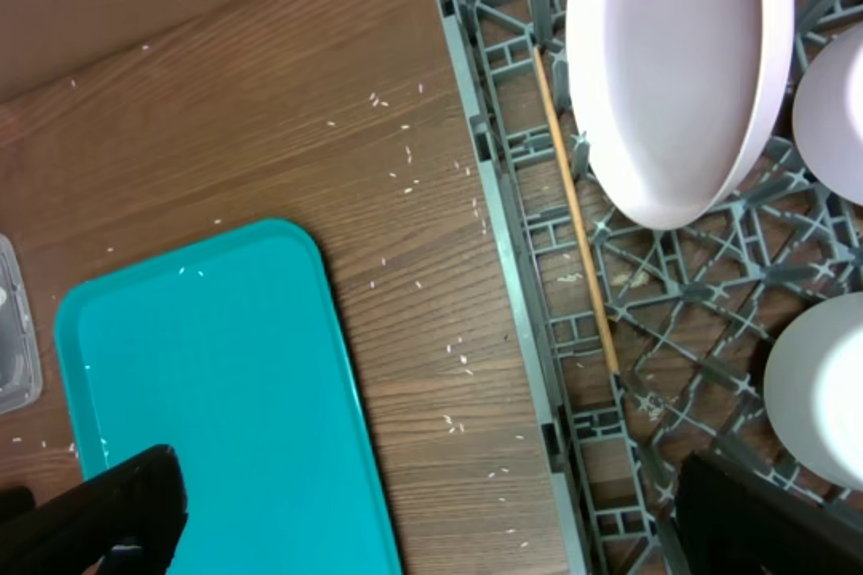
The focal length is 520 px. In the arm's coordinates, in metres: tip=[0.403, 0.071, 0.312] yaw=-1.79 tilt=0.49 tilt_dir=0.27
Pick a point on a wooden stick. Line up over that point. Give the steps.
Wooden stick: at (540, 72)
Going straight down, the gripper lands at: (521, 347)
Error right in the image ≈ 0.008 m
Error up in the image ≈ 0.192 m
Image right, in the arm's axes = (cos(yaw), sin(yaw)) = (cos(-1.79), sin(-1.79)) = (-0.217, -0.976)
Image up, in the arm's axes = (-sin(yaw), cos(yaw)) = (0.976, -0.217)
Move = error right × image right + error up × image up = 0.008 × (-0.217, -0.976) + 0.192 × (0.976, -0.217) = (0.186, -0.049) m
New position = tip + move = (0.403, 0.071) + (0.186, -0.049) = (0.589, 0.022) m
Length of the move = √(0.186² + (-0.049)²) = 0.192 m
Lined up before the move (within 0.02 m)? 0.192 ≥ 0.02, so no
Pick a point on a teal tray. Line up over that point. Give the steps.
Teal tray: at (206, 366)
Going straight down, the gripper lands at: (521, 347)
Error right in the image ≈ -0.297 m
Error up in the image ≈ -0.039 m
Image right, in the arm's axes = (cos(yaw), sin(yaw)) = (cos(-1.79), sin(-1.79)) = (-0.217, -0.976)
Image up, in the arm's axes = (-sin(yaw), cos(yaw)) = (0.976, -0.217)
Move = error right × image right + error up × image up = -0.297 × (-0.217, -0.976) + (-0.039) × (0.976, -0.217) = (0.026, 0.298) m
New position = tip + move = (0.403, 0.071) + (0.026, 0.298) = (0.429, 0.369) m
Length of the move = √(0.026² + 0.298²) = 0.299 m
Lined up before the move (within 0.02 m)? 0.299 ≥ 0.02, so no
